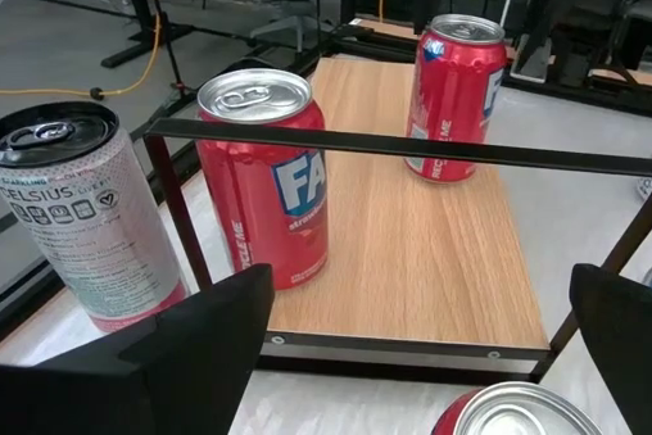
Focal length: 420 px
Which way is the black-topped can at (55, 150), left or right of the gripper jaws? Relative to my fingers, the black-topped can is on my left.
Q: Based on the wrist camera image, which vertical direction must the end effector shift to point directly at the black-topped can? For the fingers to point right at the black-topped can, the wrist-cam view says move up.
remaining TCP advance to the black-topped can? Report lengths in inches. The remaining forward travel before the fingers are even with the black-topped can is 3.0 inches.
